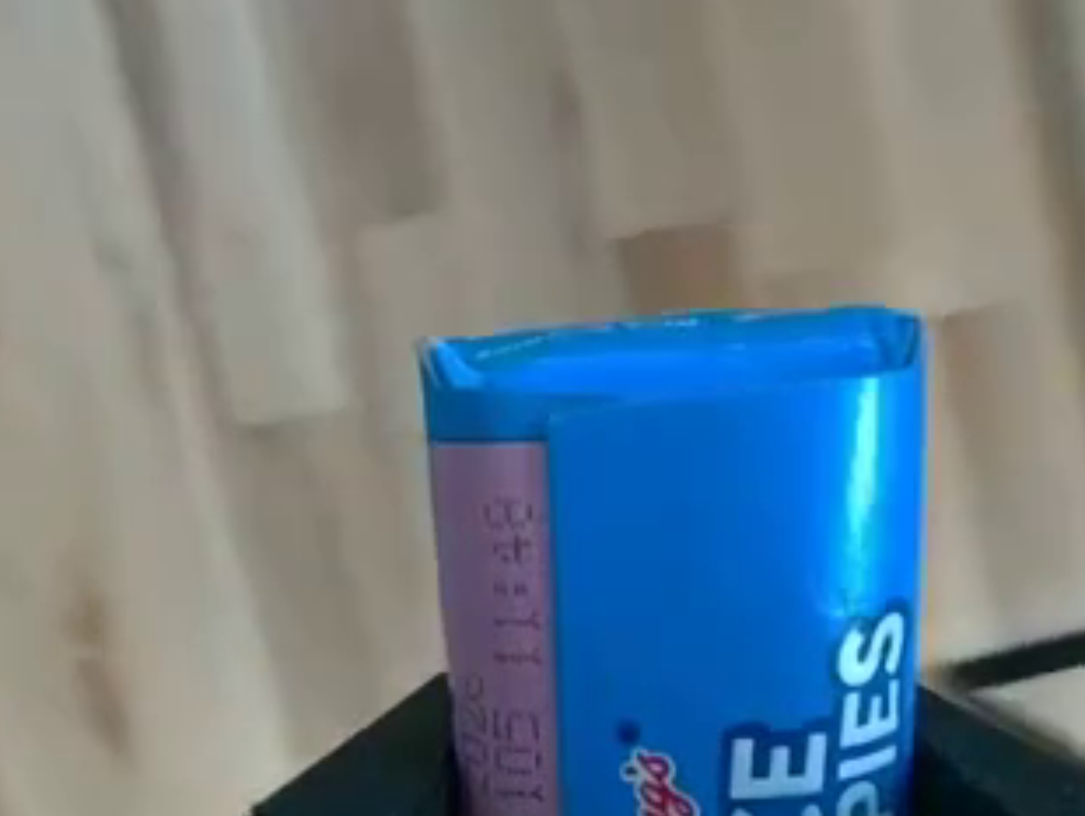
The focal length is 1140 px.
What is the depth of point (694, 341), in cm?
7.6
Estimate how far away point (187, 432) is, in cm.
34.5
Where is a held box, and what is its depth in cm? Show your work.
Position in the image: (698, 730)
Edge pixels: (453, 728), (915, 728)
Apparent size = 915 − 453 = 462 px
Real size ≈ 3.3 cm
Distance = focal length × real size / apparent size = 1140 × 3.3 / 462 = 8.1 cm
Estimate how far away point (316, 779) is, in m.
0.081
